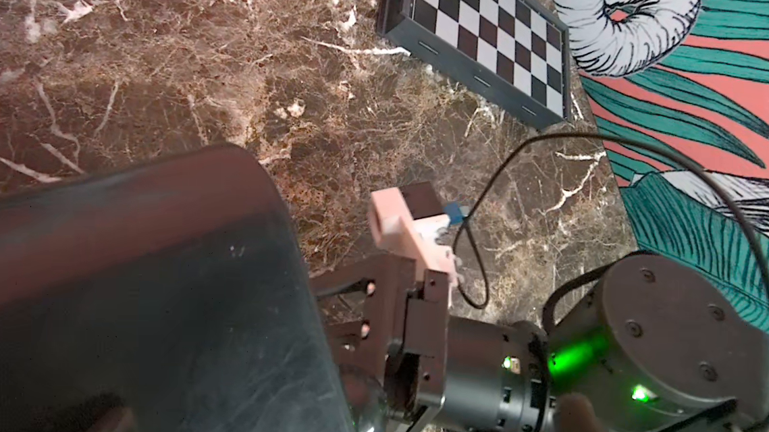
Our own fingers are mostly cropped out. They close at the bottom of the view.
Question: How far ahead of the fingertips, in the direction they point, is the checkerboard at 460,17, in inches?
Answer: 15.7 inches

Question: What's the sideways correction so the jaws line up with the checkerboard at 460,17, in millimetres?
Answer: 115 millimetres to the right

